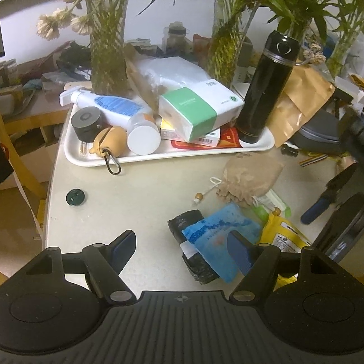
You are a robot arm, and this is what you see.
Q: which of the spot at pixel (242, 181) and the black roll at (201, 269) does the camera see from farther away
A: the spot at pixel (242, 181)
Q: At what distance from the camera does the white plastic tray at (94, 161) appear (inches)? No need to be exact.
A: 12 inches
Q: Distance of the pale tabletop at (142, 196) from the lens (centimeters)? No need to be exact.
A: 31 centimeters
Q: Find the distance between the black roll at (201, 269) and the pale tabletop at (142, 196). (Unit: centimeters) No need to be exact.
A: 14 centimeters
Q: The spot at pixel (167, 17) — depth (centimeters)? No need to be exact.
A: 68 centimeters
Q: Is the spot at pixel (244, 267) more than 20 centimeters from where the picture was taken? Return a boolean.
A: false
